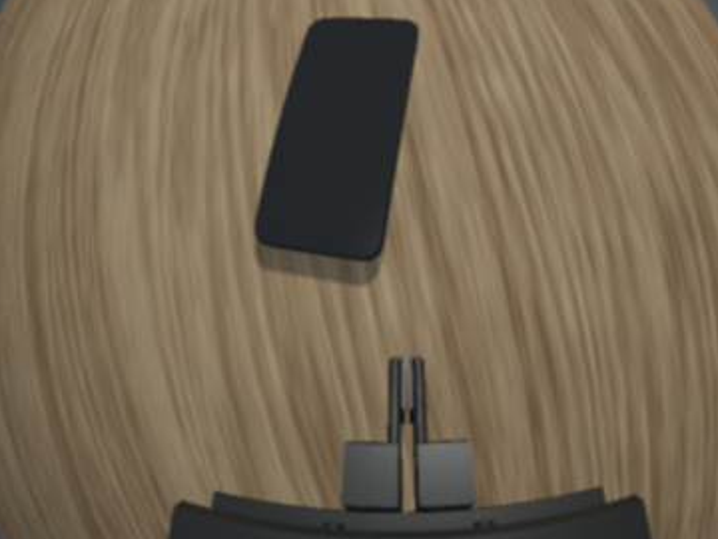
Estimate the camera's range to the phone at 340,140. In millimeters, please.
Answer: 201 mm.
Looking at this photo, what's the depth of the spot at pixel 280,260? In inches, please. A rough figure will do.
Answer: 8 in.
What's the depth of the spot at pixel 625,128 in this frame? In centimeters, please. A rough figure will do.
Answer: 17 cm.
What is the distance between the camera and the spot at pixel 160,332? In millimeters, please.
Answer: 229 mm.
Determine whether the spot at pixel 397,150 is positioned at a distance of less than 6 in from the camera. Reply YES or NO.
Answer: NO.
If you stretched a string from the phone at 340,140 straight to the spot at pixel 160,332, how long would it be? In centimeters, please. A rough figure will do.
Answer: 18 cm.
